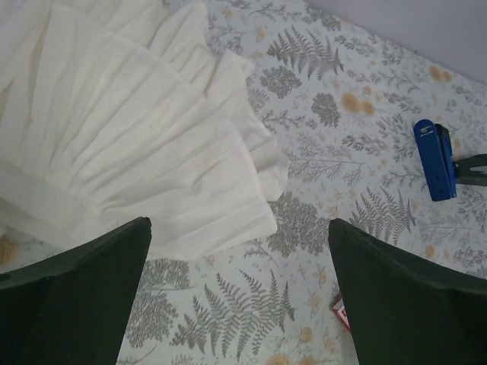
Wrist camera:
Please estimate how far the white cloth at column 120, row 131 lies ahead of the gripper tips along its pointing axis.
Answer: About 16.3 cm along the axis.
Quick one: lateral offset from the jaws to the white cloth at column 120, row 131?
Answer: That's 12.7 cm left.
